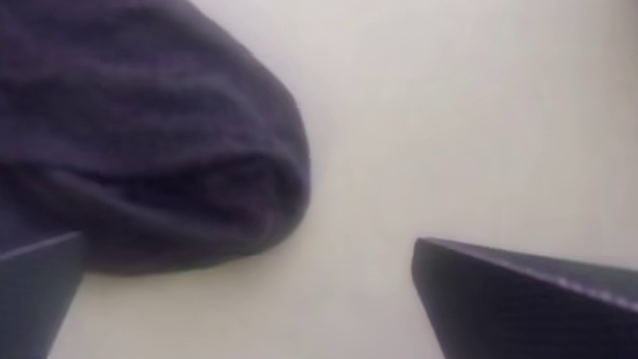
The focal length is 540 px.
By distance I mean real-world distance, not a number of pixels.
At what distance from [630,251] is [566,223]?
0.129 ft

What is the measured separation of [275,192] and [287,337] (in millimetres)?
65

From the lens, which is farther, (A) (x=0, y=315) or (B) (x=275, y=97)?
(B) (x=275, y=97)

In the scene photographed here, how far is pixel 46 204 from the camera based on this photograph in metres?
0.211

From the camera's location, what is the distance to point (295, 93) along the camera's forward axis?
8.94 inches

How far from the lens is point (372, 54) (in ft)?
0.742

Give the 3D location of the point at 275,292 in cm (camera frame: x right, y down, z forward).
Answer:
(-1.8, 4.8, 22.6)

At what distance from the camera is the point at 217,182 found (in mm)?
210

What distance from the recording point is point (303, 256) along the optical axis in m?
0.226

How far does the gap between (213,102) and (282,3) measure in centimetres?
5.7

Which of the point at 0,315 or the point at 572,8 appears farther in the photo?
the point at 572,8

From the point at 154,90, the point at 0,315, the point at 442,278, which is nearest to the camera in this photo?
the point at 0,315

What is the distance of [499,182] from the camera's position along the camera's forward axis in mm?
224

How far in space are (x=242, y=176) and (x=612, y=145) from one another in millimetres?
167

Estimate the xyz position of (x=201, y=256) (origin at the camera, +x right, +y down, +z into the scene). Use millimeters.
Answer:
(-47, 32, 215)

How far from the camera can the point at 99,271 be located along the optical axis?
222mm

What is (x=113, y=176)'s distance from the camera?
209 mm

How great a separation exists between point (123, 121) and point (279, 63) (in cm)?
7.1

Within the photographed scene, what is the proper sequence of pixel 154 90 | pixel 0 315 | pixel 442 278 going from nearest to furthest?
pixel 0 315 → pixel 442 278 → pixel 154 90

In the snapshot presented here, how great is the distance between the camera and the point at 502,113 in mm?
225

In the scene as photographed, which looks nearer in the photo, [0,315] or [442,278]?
[0,315]

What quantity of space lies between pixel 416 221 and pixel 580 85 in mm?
98

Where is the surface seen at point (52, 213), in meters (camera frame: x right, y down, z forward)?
(-0.113, 0.017, 0.212)
